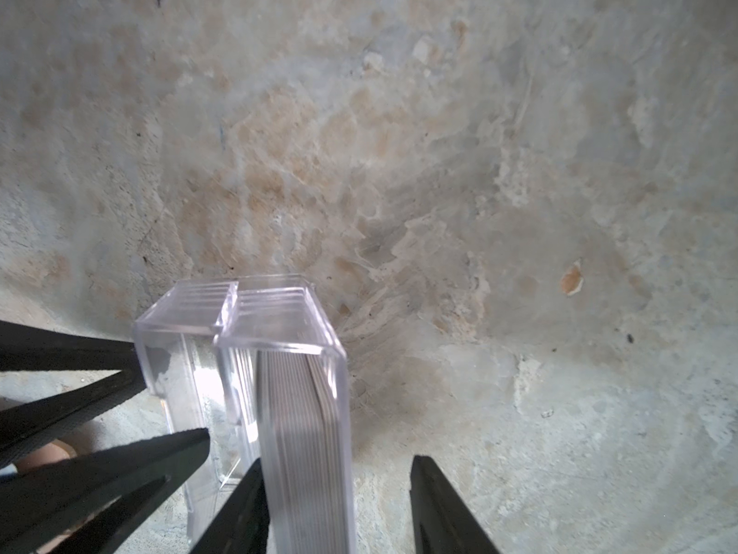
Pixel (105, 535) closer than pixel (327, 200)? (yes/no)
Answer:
Yes
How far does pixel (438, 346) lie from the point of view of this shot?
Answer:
13.6 cm
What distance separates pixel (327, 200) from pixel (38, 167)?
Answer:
12.9 cm
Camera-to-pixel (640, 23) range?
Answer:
11.0 cm
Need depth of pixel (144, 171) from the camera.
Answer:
12.5 cm
